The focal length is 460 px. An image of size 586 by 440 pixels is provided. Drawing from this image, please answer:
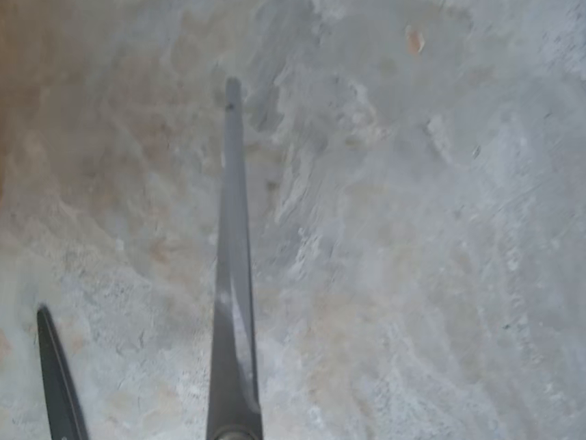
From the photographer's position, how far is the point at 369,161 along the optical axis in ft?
0.671

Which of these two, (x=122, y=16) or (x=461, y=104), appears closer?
(x=122, y=16)

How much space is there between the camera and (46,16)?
0.172 m

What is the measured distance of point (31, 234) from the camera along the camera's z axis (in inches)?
6.87

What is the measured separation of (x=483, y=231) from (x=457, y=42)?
0.079m

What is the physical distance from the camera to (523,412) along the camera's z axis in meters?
0.225

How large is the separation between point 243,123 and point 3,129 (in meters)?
0.094

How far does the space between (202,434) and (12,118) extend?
0.473ft

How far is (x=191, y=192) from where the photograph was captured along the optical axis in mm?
188

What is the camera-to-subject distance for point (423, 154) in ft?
0.688

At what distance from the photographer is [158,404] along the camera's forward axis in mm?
188

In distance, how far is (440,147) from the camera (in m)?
0.211

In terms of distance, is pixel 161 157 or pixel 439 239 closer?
pixel 161 157

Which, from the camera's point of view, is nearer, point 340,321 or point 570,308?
point 340,321

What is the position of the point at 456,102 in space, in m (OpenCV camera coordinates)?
(0.070, -0.047, 0.212)

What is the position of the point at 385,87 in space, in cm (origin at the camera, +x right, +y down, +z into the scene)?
(3.8, -5.2, 20.5)

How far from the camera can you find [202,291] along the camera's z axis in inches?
7.50

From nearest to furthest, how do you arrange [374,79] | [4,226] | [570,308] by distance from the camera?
1. [4,226]
2. [374,79]
3. [570,308]

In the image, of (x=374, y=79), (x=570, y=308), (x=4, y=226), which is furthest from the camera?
(x=570, y=308)

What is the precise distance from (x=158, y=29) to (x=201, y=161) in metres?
0.052

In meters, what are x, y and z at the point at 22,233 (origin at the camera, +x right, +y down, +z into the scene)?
(-0.109, 0.005, 0.174)

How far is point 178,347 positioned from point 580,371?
0.623 feet

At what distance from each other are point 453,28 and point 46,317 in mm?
206
